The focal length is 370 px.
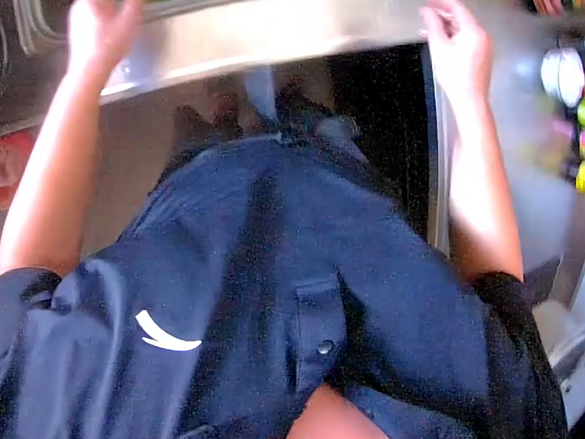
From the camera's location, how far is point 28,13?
400 millimetres

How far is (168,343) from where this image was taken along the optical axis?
0.592 ft

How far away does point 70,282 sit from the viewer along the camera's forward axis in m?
0.21

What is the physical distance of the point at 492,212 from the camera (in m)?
0.39

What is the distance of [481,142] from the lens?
1.256 ft

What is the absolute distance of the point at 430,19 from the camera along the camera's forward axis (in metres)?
0.37
